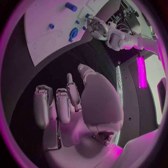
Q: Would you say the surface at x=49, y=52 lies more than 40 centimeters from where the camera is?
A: No
